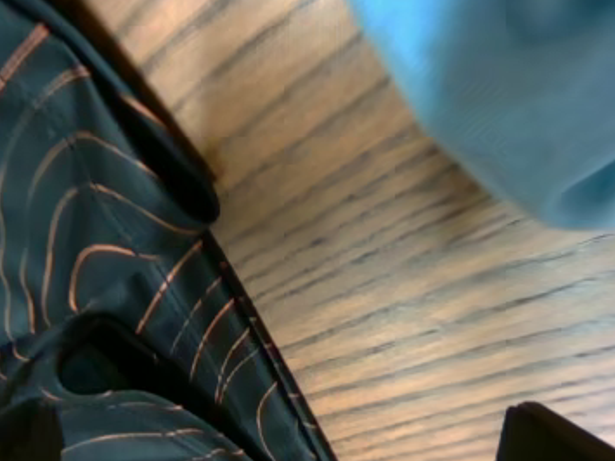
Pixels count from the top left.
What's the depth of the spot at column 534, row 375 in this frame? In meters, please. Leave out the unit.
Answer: 0.134
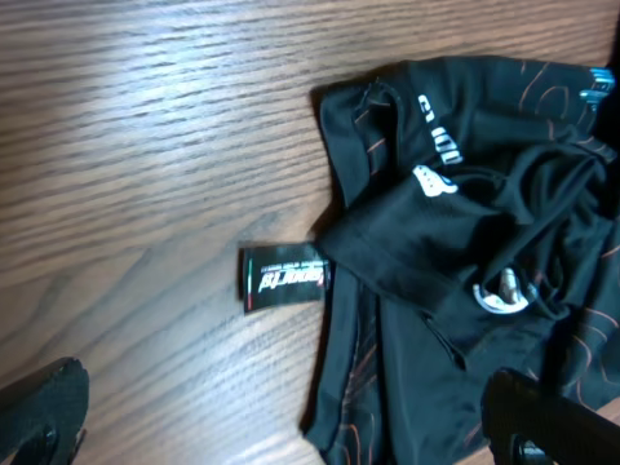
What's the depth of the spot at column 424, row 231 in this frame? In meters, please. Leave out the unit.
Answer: 0.212
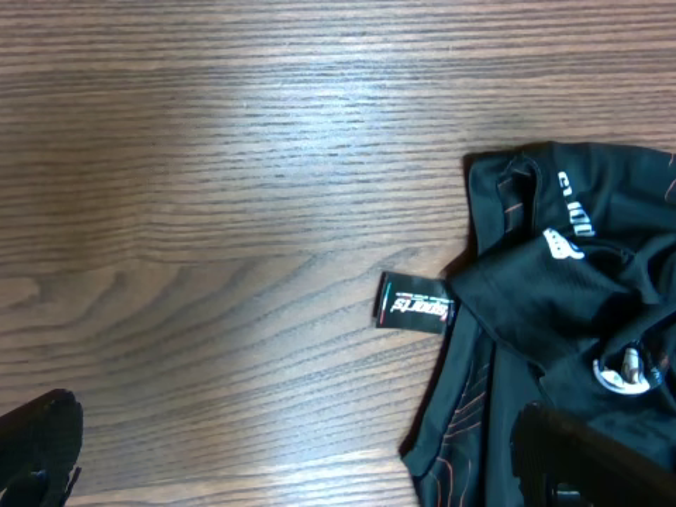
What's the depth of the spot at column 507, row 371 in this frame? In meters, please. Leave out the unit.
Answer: 0.265
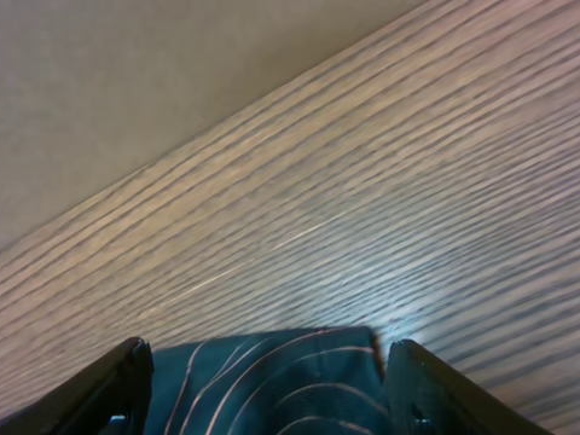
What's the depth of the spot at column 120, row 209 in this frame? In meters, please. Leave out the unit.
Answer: 0.212
